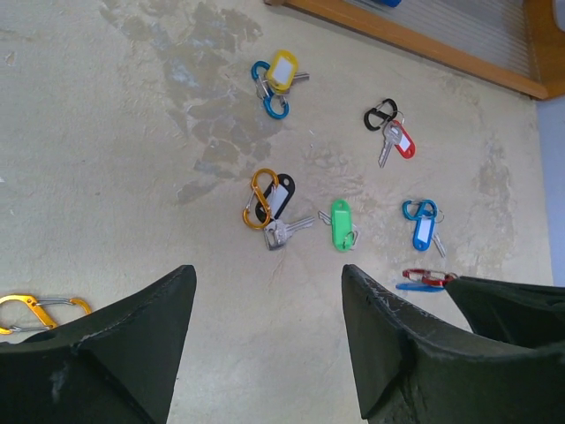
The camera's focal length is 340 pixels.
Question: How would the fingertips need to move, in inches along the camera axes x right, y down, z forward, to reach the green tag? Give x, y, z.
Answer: (2.3, -0.6, 6.9)

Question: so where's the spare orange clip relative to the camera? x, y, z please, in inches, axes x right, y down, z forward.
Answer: (-5.8, 2.3, 8.0)

